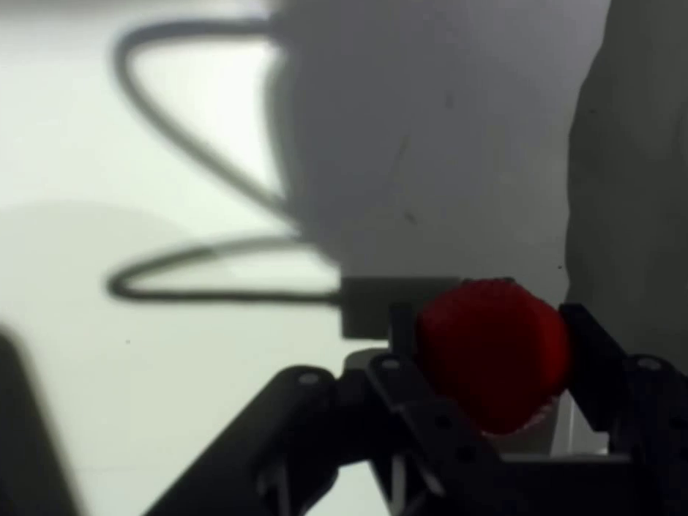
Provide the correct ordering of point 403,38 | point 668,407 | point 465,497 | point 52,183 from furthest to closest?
point 52,183
point 403,38
point 668,407
point 465,497

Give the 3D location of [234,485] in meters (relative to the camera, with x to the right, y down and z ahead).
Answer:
(-0.018, 0.037, 0.088)

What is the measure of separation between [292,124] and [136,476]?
0.16m

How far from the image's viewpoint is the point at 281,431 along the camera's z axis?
101mm

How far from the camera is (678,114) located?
159 mm

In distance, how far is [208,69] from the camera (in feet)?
0.56

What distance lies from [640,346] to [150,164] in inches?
7.15

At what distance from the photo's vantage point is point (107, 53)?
0.17 metres

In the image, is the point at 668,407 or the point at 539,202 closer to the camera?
the point at 668,407

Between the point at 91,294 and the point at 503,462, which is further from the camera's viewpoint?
the point at 91,294

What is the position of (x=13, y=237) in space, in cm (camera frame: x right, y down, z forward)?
(-11.2, -0.7, 19.4)

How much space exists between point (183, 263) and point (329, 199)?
57 millimetres

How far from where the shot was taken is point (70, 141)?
0.18m

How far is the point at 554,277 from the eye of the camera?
7.13 inches

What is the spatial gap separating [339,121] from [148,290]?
3.59 inches

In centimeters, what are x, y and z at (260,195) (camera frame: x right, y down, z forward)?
(-2.7, -2.1, 18.2)

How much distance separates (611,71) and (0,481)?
276 mm

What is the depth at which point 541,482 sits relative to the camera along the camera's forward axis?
8.8 cm

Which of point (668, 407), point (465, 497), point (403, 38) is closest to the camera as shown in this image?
point (465, 497)

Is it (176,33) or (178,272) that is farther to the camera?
(178,272)

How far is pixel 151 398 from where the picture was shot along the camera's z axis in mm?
213

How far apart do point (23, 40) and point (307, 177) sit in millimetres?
94

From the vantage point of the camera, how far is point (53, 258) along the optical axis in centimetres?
19.6
